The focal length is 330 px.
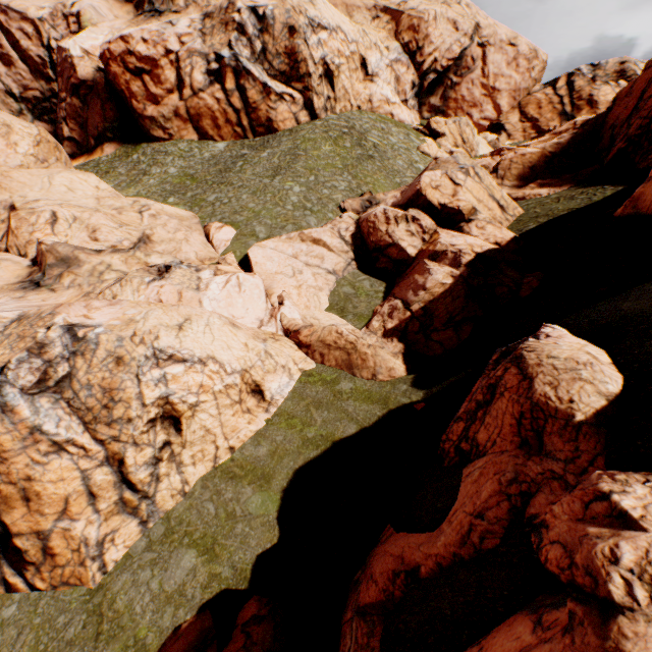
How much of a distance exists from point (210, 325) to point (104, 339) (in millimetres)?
4483

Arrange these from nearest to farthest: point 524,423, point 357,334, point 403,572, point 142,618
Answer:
point 524,423
point 403,572
point 142,618
point 357,334

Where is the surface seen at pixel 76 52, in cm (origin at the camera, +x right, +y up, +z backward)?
(-3295, 3618, -4312)

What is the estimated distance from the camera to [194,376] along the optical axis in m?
14.1

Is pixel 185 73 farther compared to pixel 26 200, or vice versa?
pixel 185 73

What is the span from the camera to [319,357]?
19438 mm

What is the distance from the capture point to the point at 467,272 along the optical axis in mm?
20000

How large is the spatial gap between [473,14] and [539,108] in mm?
18835

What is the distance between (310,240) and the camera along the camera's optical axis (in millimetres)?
26750

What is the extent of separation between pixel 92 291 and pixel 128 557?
1373 centimetres

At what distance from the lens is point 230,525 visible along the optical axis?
42.8 ft

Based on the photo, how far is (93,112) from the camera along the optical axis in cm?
4434

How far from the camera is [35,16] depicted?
47938 millimetres

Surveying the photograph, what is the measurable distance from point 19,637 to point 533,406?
18.1m

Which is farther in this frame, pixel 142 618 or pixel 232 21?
pixel 232 21

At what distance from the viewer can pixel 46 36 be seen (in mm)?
48812

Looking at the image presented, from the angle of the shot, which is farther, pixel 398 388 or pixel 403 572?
pixel 398 388

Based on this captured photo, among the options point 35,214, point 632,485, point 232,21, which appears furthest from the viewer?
point 232,21

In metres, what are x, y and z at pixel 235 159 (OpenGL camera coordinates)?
(-10.99, 20.31, -39.75)

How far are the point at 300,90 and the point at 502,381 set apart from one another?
4699 centimetres

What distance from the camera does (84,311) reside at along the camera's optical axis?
1385cm

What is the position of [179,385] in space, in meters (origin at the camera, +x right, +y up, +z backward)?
(-6.12, -2.50, -13.65)

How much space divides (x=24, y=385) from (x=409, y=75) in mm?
64738
